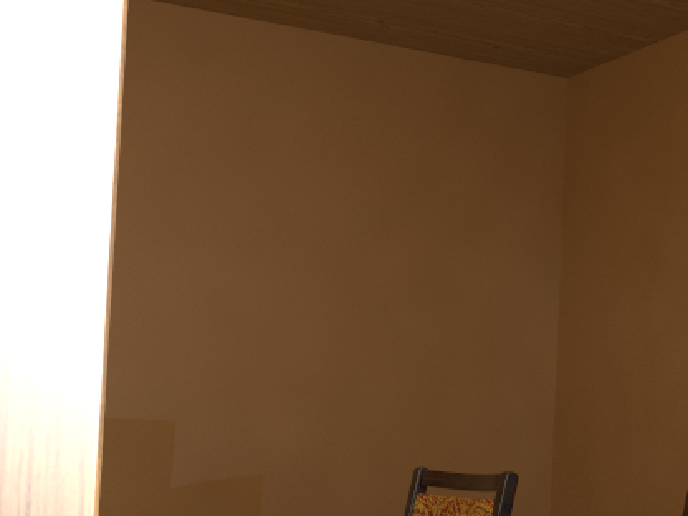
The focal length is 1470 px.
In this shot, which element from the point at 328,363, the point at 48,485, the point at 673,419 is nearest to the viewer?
the point at 48,485

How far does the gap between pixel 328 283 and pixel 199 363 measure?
2.34 ft

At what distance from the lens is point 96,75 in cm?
24

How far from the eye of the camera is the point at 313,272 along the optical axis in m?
6.69

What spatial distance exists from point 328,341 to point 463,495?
3.27 ft

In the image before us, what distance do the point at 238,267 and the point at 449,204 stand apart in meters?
1.10

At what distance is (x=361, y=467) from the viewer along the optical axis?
21.9 feet

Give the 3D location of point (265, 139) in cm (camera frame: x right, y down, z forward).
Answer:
(-35, -52, 667)

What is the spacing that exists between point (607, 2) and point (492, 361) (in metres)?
1.82

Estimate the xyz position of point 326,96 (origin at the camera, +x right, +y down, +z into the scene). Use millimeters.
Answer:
(-75, -732, 6812)

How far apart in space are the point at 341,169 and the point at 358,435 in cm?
122

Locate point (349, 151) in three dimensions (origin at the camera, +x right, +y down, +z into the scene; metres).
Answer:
(0.03, -0.49, 6.83)

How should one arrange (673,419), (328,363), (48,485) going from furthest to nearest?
(328,363) > (673,419) > (48,485)

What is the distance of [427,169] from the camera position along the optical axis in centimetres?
698

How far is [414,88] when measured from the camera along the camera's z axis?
22.9 feet

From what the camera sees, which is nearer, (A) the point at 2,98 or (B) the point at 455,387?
(A) the point at 2,98

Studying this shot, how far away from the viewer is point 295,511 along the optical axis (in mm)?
6531

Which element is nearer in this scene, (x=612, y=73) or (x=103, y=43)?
(x=103, y=43)

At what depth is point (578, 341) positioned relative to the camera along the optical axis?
275 inches

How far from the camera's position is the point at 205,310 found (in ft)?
21.2

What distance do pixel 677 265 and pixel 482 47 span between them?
1.42 m

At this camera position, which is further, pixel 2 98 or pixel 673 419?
pixel 673 419

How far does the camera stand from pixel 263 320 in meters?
6.57
